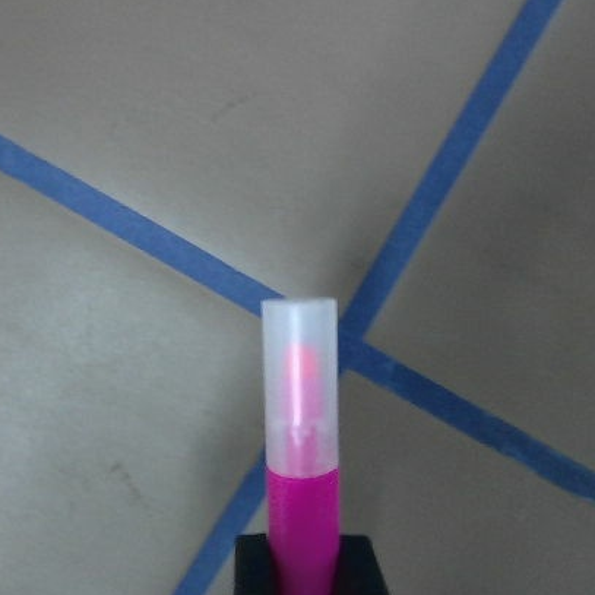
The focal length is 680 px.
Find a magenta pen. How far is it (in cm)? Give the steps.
Location: (298, 328)
Endpoints: (268, 491), (338, 489)
Size in the image = sqrt((338 - 268)^2 + (491 - 489)^2) = 70 px
Physical size ≈ 1.5 cm
Distance = focal length * physical size / size in the image = 680 * 1.5 / 70 = 14.6 cm
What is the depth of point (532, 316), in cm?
22.9
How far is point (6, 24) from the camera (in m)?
0.220
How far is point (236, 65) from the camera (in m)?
0.221
